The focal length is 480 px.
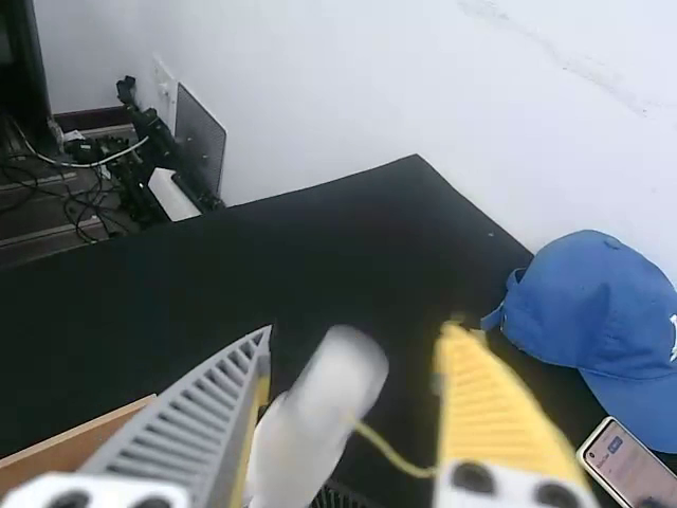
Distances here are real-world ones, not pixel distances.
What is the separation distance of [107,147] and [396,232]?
1.514 meters

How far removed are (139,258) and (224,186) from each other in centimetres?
91.2

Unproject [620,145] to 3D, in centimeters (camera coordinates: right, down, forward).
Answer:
(33.3, -11.6, 54.7)

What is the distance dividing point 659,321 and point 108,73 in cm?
176.9

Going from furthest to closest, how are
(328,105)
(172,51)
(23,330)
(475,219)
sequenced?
(172,51)
(328,105)
(475,219)
(23,330)

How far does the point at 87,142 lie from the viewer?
1762 mm

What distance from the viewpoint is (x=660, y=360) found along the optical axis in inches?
18.98

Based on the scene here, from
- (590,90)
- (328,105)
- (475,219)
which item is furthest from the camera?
(328,105)

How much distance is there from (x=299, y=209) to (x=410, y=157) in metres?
0.246

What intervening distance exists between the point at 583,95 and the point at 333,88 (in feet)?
1.504

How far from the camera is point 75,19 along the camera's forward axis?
5.018ft

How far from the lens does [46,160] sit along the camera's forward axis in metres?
1.686

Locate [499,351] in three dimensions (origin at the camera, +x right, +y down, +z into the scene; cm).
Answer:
(19.5, 11.7, 54.2)

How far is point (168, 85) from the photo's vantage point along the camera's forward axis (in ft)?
4.951

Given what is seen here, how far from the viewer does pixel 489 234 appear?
26.66 inches

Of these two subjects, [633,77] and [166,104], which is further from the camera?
[166,104]

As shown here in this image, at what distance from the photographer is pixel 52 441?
32.4cm

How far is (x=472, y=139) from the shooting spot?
2.294 feet

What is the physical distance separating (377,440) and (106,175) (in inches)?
62.15

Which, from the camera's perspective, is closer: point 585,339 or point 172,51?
point 585,339

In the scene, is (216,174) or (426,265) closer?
(426,265)

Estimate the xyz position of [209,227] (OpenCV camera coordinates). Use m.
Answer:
(-0.139, -0.025, 0.576)

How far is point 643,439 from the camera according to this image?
500 mm
